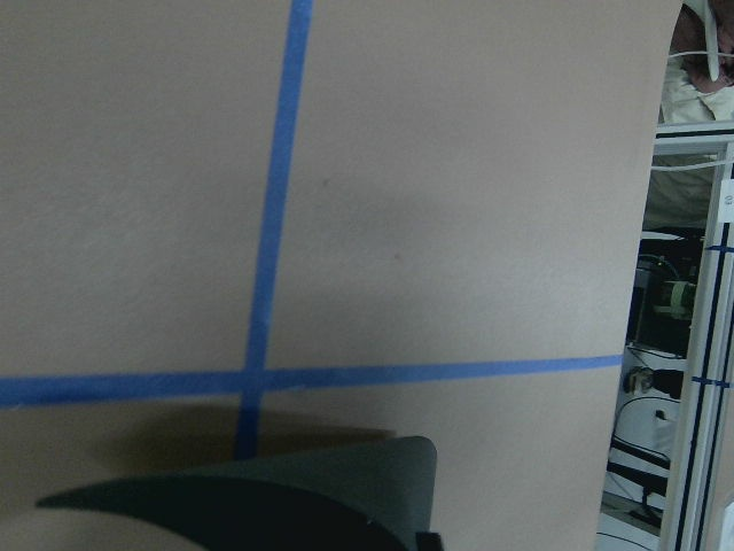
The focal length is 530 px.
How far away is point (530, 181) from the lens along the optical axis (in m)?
0.36

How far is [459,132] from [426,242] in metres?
0.07

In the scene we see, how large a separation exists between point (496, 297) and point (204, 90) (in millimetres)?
223

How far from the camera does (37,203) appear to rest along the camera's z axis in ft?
0.54

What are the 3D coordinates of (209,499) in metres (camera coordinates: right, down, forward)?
(-0.041, 0.059, 0.138)

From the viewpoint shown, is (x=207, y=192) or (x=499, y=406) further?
(x=499, y=406)

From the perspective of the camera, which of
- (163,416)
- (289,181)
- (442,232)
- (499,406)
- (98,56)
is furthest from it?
(499,406)

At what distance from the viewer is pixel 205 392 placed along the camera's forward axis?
21.4 centimetres

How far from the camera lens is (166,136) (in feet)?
0.62

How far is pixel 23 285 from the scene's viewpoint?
0.17m

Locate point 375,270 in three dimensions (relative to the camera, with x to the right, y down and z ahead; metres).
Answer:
(0.004, -0.002, 0.268)

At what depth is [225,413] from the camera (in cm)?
22.1

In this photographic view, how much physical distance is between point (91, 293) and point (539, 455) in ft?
1.17

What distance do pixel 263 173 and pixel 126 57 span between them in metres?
0.06

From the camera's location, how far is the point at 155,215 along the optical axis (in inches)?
7.50

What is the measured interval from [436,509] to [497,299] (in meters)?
0.14

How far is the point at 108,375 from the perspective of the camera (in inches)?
7.35

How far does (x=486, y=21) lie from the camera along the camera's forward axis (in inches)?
12.00

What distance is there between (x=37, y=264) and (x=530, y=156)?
293 mm

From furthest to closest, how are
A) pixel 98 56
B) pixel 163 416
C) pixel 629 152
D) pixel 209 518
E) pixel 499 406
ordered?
pixel 629 152, pixel 499 406, pixel 163 416, pixel 98 56, pixel 209 518

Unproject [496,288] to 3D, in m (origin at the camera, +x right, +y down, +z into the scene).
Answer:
(0.083, 0.010, 0.343)

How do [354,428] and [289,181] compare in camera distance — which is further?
[354,428]

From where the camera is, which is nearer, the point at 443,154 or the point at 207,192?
the point at 207,192
